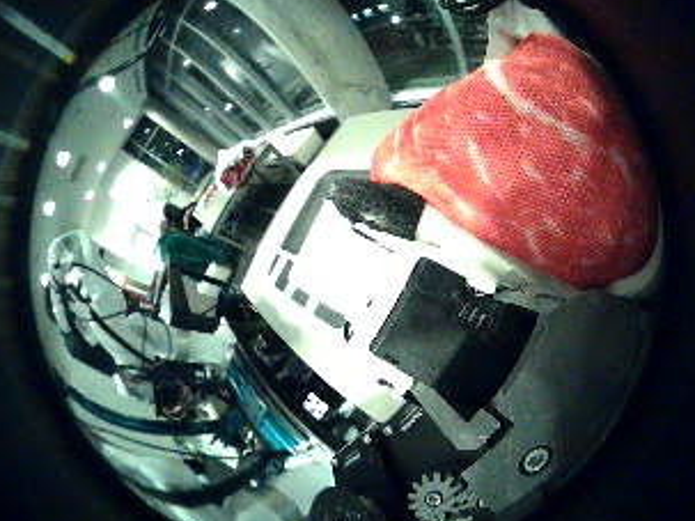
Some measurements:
- distance from camera to the point at <276, 304>: 12 in.
- the point at <253, 395> distance to camera: 13 in.
- camera depth of the point at <342, 159>: 15 in.
- the point at <219, 340> z-depth: 17 in.
